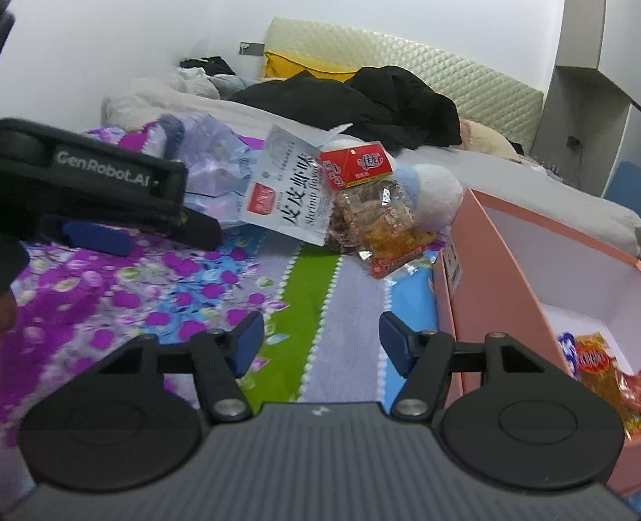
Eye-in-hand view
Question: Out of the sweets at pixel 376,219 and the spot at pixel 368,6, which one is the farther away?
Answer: The spot at pixel 368,6

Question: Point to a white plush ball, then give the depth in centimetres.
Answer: 436,194, 38 centimetres

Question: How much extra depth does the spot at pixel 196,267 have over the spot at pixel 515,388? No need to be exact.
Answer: Roughly 24 centimetres

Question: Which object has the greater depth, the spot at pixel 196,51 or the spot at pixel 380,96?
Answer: The spot at pixel 196,51

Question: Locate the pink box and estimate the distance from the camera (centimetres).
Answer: 497,270, 19 centimetres

